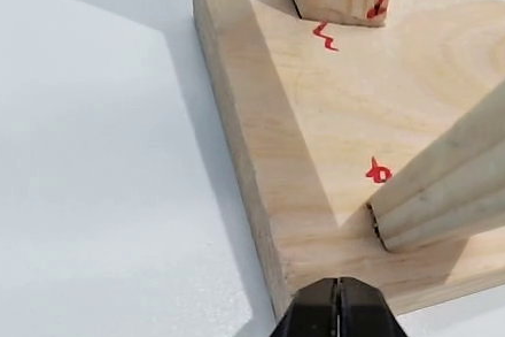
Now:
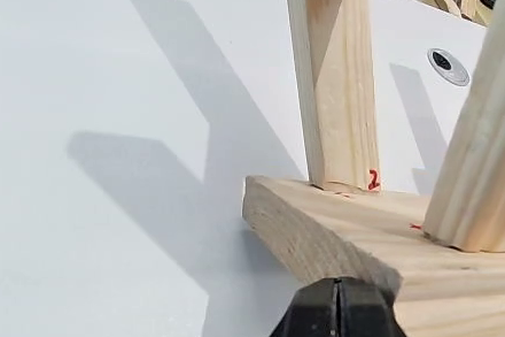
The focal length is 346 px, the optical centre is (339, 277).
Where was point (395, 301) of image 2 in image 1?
moved
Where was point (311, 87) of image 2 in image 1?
out of view
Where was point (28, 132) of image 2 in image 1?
out of view
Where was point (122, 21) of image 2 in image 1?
out of view
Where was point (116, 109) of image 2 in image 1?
out of view
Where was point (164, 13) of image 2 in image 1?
out of view
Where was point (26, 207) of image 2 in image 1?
out of view
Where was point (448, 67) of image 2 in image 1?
out of view
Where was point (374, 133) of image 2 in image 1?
out of view
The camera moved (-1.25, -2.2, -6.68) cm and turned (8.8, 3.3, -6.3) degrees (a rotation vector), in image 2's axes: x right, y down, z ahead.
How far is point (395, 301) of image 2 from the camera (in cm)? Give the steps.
In image 1: it moved, so can't triangulate
Estimated depth ≈ 8.4 cm
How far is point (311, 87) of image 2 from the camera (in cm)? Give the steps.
In image 1: out of view, so can't triangulate
Estimated depth ≈ 16.1 cm
